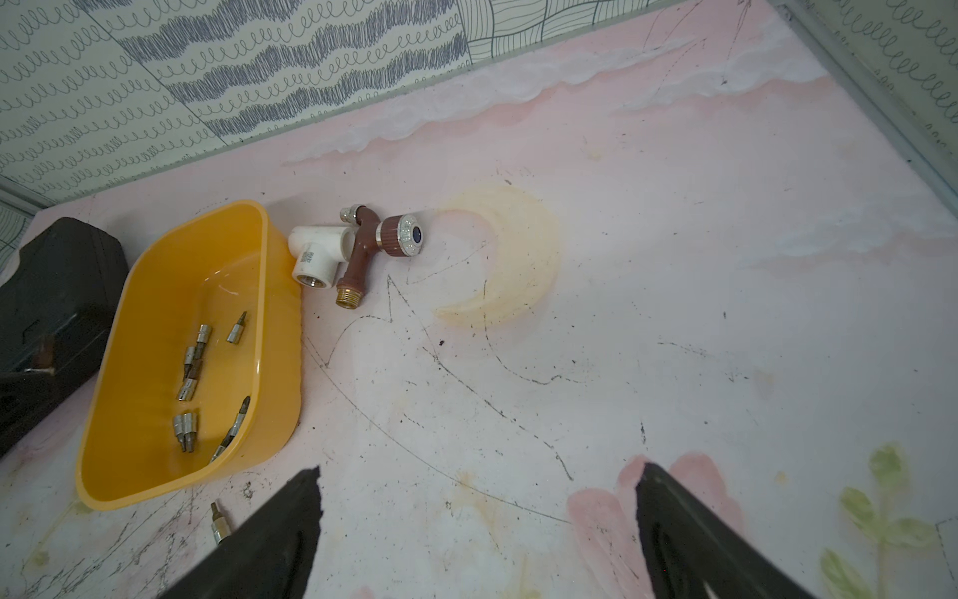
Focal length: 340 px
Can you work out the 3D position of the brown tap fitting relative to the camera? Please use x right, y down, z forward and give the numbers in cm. (-7.4, -4.9, 31.4)
